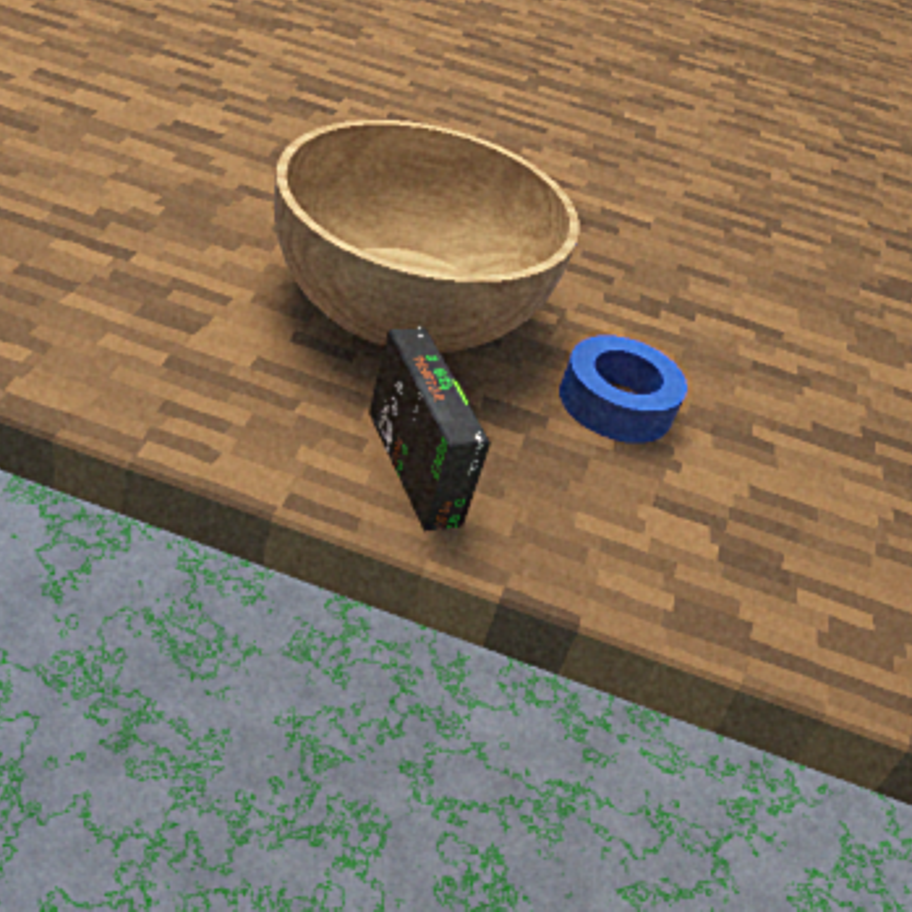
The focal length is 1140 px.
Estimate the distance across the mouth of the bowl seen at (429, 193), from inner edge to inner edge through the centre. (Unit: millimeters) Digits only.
130
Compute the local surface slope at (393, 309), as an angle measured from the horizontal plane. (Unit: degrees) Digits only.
78
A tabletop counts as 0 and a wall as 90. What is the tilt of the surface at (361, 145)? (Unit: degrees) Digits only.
86
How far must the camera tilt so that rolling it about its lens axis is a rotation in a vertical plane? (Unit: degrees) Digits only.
40
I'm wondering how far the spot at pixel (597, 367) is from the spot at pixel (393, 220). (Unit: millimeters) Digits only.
133
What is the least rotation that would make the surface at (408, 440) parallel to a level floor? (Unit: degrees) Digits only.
90
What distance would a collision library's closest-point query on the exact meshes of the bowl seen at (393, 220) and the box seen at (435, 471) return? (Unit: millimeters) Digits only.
12
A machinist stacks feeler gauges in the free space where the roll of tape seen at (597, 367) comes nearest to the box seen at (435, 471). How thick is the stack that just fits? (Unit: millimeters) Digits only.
77
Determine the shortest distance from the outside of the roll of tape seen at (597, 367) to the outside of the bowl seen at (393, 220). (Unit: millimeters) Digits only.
24
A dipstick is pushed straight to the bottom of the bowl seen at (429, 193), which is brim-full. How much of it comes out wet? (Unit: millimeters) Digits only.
56
